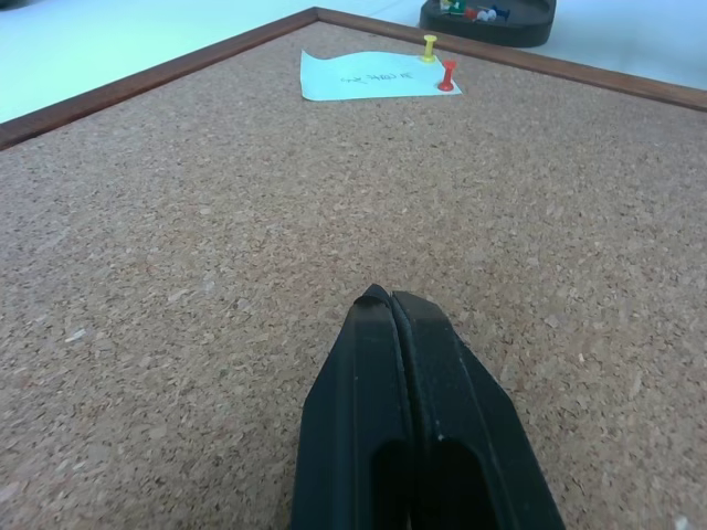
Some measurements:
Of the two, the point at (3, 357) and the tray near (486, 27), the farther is the tray near (486, 27).
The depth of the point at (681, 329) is 111 mm.
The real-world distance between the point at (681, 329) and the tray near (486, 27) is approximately 246 mm.
